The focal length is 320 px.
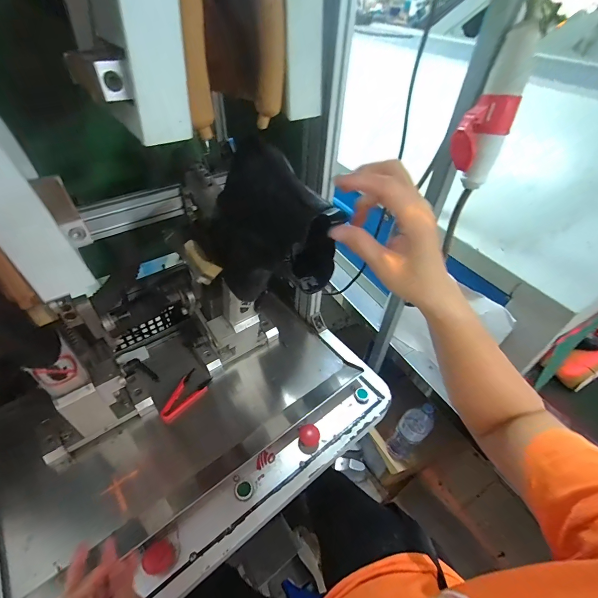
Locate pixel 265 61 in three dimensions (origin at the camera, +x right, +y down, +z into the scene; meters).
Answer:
(-0.034, -0.241, 0.324)

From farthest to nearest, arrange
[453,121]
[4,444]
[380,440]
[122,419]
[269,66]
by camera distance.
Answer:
[380,440] > [4,444] > [122,419] > [453,121] > [269,66]

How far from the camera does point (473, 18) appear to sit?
0.43 meters

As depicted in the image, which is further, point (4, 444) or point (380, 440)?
point (380, 440)

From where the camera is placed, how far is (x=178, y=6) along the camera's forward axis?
0.24 metres

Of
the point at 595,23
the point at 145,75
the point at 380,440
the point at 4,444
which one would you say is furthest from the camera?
the point at 595,23

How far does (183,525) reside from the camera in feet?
1.66

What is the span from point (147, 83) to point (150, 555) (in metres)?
0.59

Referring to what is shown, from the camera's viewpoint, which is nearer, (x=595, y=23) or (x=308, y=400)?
(x=308, y=400)

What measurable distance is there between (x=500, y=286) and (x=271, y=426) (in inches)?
23.78

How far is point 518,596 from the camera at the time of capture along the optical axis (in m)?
0.23

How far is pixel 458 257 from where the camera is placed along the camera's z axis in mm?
722

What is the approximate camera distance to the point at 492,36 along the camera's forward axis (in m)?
0.42

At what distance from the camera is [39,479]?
67.5cm

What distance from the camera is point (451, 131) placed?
1.691 ft

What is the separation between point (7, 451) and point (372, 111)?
1.06 meters

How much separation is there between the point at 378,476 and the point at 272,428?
2.327ft

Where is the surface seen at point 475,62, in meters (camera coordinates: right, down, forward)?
(0.250, -0.337, 0.454)

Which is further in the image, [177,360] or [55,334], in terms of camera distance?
[177,360]

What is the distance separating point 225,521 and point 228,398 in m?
0.30

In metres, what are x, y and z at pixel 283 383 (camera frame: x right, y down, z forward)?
(-0.039, 0.213, 0.809)

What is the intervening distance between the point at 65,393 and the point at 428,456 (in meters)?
1.38

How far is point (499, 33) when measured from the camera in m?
0.41
